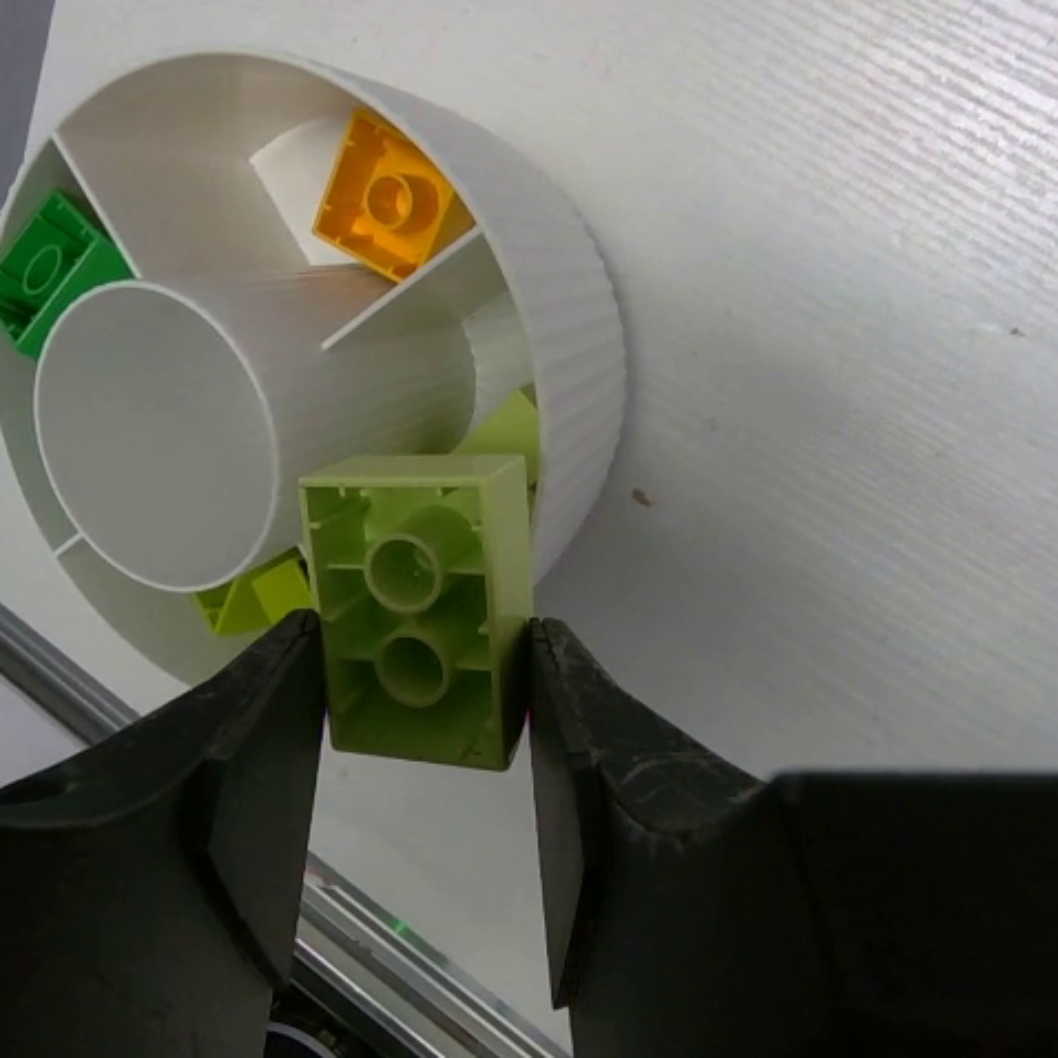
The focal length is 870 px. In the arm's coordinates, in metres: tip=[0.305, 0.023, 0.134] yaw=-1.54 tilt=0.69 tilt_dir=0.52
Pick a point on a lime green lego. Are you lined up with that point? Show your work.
Lime green lego: at (419, 541)
Spot straight below the gripper: (428, 637)
Gap right in the picture: about 0.004 m
Gap up in the picture: about 0.021 m
Picture right, in the arm's axes = (cos(yaw), sin(yaw)) = (cos(-1.54), sin(-1.54)) = (0.031, -1.000)
Picture up, in the arm's axes = (-sin(yaw), cos(yaw)) = (1.000, 0.031)
Move = gap right * picture right + gap up * picture up = 0.004 * (0.031, -1.000) + 0.021 * (1.000, 0.031) = (0.021, -0.003) m
Target = tip + move = (0.305, 0.023) + (0.021, -0.003) = (0.326, 0.020) m
Distance to move = sqrt(0.021^2 + (-0.003)^2) = 0.021 m
Lined up (within 0.02 m)? 0.021 >= 0.02, so no
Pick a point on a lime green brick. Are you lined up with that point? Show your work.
Lime green brick: at (251, 603)
Spot straight below the gripper: (428, 637)
Gap right in the picture: about -0.078 m
Gap up in the picture: about -0.025 m (measured parallel to the ground, though from here the point appears above the landing spot)
Picture right, in the arm's axes = (cos(yaw), sin(yaw)) = (cos(-1.54), sin(-1.54)) = (0.031, -1.000)
Picture up, in the arm's axes = (-sin(yaw), cos(yaw)) = (1.000, 0.031)
Move = gap right * picture right + gap up * picture up = -0.078 * (0.031, -1.000) + (-0.025) * (1.000, 0.031) = (-0.027, 0.077) m
Target = tip + move = (0.305, 0.023) + (-0.027, 0.077) = (0.278, 0.100) m
Distance to move = sqrt((-0.027)^2 + 0.077^2) = 0.082 m
Lined up (within 0.02 m)? 0.082 >= 0.02, so no
